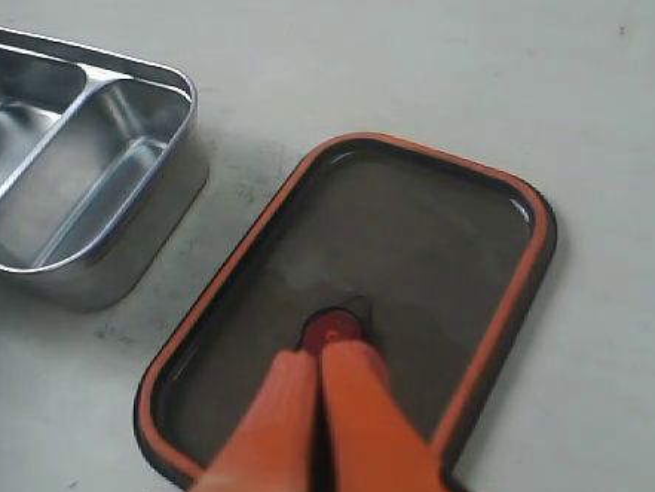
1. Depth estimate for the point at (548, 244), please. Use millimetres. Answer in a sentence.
From the viewpoint of this photo, the point at (548, 244) is 380 mm away.
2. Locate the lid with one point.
(438, 231)
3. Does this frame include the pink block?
no
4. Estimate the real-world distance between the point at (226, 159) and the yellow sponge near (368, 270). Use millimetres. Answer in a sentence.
No yellow sponge in view, so I can't say.
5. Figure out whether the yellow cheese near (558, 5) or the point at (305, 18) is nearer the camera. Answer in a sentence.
I'd need a view that shows the yellow cheese, and this one doesn't.
